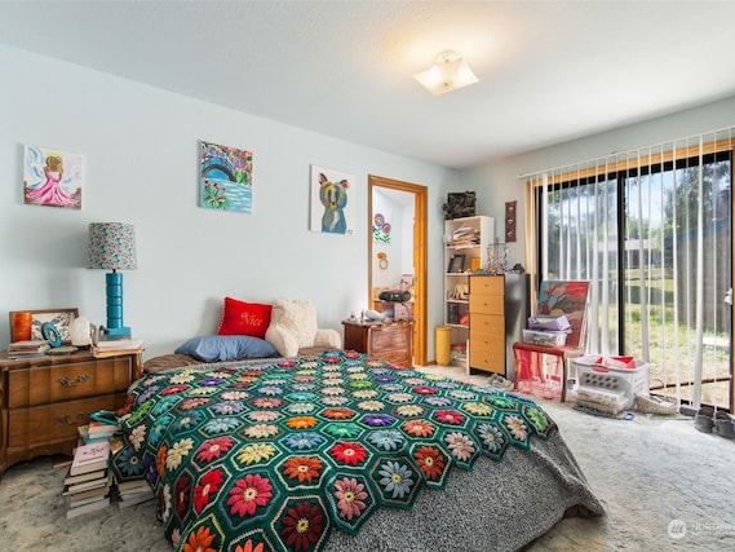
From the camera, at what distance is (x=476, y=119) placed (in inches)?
139

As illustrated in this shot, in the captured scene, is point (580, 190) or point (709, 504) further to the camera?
point (580, 190)

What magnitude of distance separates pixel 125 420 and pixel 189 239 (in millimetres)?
1595

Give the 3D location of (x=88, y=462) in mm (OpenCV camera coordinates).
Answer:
(-1312, 874, 1721)

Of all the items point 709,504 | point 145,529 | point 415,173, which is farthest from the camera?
point 415,173

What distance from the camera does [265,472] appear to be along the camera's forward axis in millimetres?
1108

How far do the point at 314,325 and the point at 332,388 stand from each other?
1.51 meters

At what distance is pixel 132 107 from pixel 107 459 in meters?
2.44

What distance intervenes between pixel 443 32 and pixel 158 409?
2.52m

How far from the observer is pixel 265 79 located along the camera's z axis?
9.08ft

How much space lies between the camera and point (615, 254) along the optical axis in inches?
151

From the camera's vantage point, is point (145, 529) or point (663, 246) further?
point (663, 246)

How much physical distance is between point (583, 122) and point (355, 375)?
3216mm

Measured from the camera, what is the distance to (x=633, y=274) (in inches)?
146

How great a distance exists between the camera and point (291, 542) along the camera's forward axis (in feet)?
3.18

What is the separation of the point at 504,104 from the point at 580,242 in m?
1.74

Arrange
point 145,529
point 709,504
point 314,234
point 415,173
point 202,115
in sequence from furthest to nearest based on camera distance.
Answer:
point 415,173
point 314,234
point 202,115
point 709,504
point 145,529

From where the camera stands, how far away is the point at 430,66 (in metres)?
2.61

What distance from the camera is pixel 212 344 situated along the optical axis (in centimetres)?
269

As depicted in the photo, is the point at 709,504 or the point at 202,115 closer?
the point at 709,504

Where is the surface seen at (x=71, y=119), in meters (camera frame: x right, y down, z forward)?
(-2.07, -1.09, 2.55)

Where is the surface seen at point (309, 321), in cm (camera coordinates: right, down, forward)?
(-53, 41, 338)

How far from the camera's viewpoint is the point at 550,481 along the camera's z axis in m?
1.61
